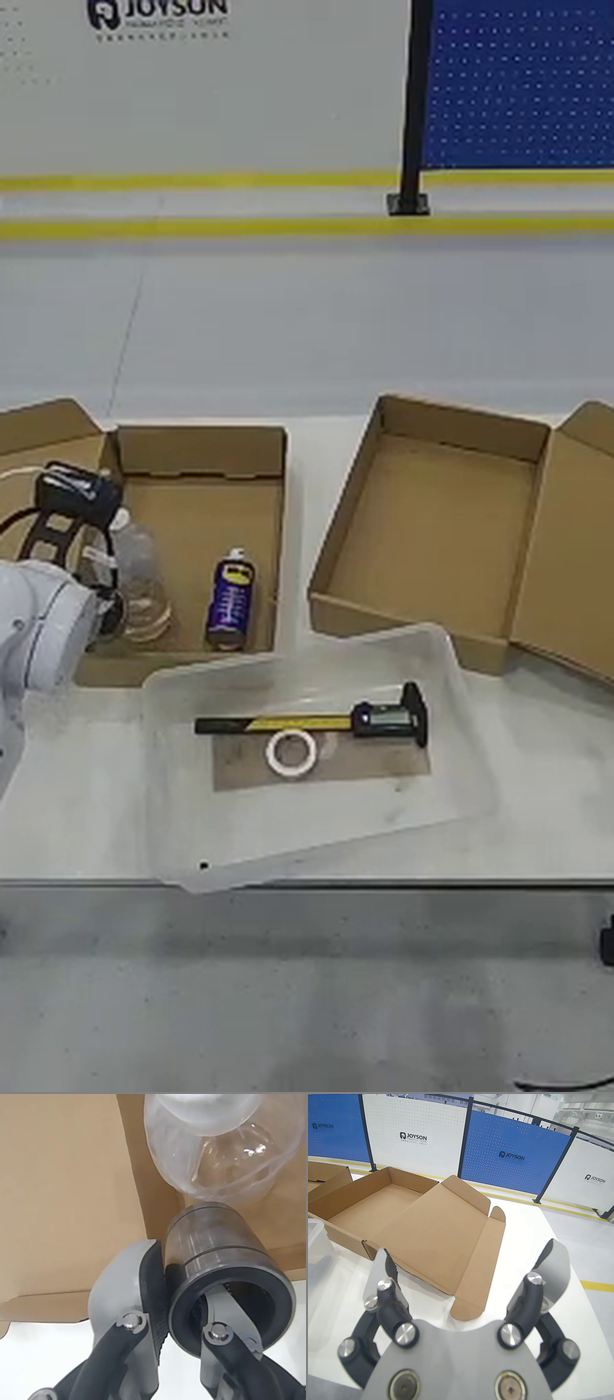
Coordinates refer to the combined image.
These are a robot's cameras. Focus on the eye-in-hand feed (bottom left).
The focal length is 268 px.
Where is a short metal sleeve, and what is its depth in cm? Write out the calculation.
Pixel: (215, 1252)
Edges: (165, 1283), (281, 1270)
Apparent size = √((281 - 165)² + (1283 - 1270)²) = 117 px
True size ≈ 5.1 cm
Distance from the camera = focal length · true size / apparent size = 268 · 5.1 / 117 = 11.7 cm
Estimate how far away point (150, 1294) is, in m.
0.112
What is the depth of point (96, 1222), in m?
0.212
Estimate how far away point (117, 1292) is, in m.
0.109
